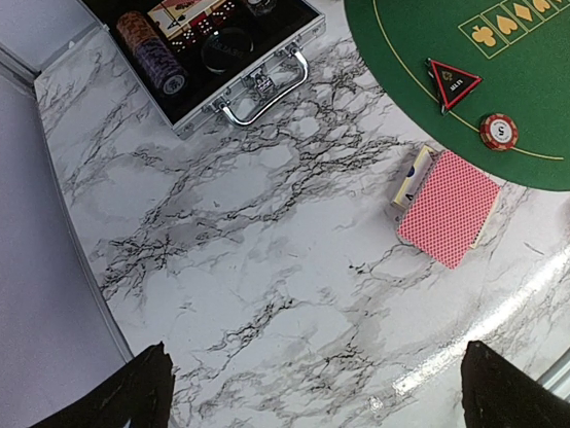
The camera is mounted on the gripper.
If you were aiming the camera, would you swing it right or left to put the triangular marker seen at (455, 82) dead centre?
right

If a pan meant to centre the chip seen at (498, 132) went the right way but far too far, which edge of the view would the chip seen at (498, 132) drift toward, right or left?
left

